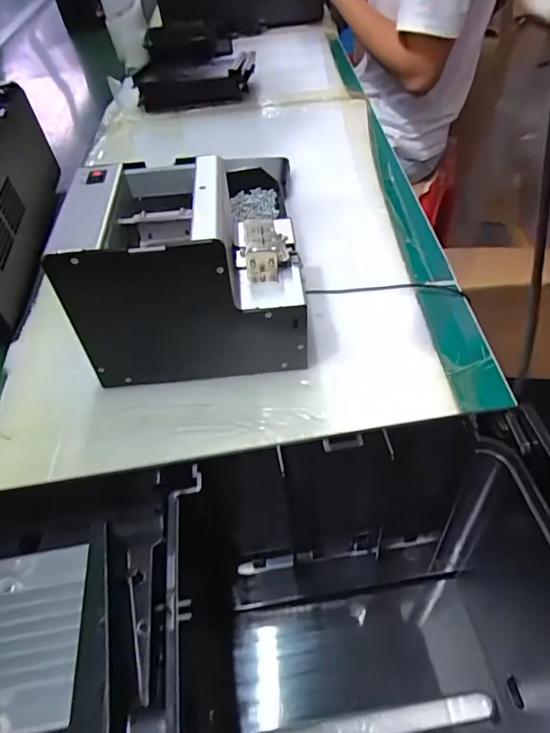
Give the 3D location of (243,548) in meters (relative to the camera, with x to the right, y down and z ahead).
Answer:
(-0.019, 0.113, 0.310)

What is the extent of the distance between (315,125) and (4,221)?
520 mm

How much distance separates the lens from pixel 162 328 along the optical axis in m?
0.388

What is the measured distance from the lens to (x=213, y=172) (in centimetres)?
42.4

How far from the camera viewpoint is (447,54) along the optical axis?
90.8 centimetres

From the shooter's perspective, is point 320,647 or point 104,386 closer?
point 320,647

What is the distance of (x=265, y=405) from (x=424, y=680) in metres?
0.217

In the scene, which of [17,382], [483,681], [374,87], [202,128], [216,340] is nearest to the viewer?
[483,681]

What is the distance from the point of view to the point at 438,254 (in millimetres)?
551

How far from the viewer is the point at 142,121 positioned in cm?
85.0

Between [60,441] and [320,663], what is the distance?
255mm

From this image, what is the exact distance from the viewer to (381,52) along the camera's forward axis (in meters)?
1.065

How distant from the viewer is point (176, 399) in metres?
0.423

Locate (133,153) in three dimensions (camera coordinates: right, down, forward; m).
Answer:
(-0.234, -0.352, 0.825)

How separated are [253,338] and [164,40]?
0.801 metres

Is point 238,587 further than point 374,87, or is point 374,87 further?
point 374,87

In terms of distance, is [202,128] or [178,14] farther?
[178,14]

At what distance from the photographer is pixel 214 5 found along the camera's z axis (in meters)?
1.110

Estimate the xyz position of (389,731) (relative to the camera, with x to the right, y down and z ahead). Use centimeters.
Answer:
(6.0, 19.1, 26.1)

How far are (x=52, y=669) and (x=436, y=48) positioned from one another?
1.039 meters

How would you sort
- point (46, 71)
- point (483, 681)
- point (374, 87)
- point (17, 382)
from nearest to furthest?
point (483, 681) → point (17, 382) → point (374, 87) → point (46, 71)

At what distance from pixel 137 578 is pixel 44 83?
2540 mm

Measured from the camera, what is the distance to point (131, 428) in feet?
1.335
